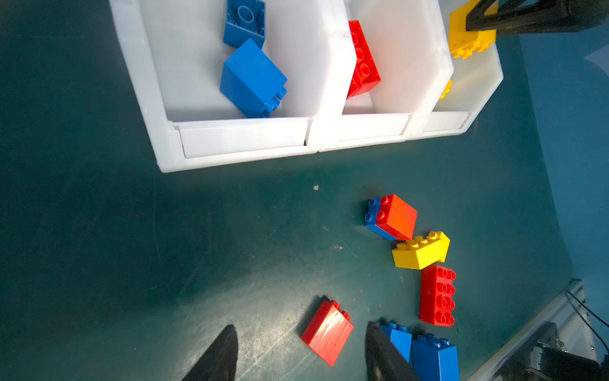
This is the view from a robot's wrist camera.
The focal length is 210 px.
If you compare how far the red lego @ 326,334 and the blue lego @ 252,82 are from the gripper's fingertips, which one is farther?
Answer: The blue lego.
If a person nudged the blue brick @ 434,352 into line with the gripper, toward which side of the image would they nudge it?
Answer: Left.
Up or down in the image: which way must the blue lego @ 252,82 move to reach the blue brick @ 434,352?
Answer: Down.
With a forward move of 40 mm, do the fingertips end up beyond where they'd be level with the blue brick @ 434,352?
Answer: No.
